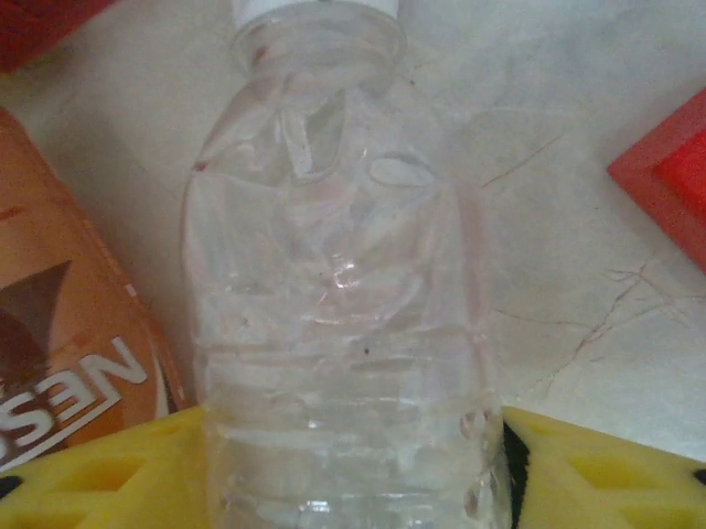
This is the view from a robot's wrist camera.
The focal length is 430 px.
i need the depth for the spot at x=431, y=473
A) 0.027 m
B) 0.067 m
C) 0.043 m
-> B
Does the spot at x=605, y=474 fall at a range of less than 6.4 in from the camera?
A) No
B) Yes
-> B
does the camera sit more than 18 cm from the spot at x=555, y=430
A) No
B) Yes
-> A
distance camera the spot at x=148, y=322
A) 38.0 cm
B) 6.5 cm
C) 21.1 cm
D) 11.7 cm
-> D
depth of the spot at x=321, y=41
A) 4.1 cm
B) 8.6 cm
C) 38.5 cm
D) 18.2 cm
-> B
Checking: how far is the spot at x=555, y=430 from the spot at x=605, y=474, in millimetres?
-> 9 mm
